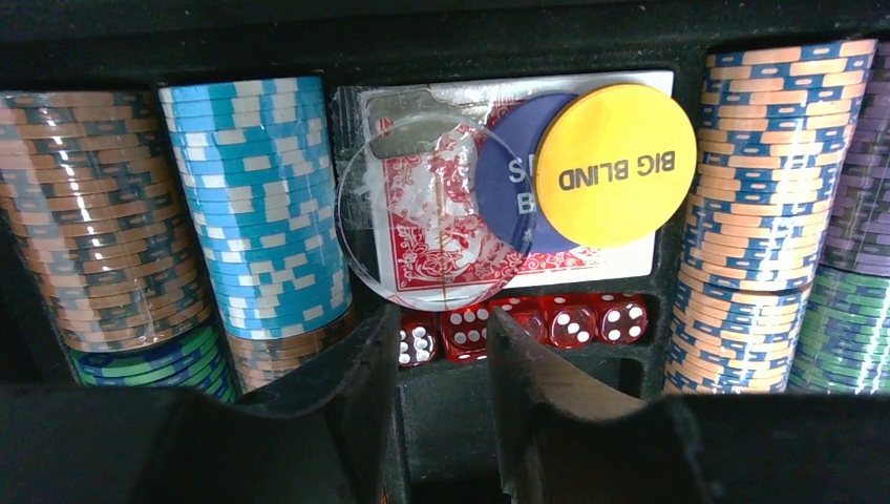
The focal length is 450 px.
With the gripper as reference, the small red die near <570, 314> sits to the right.
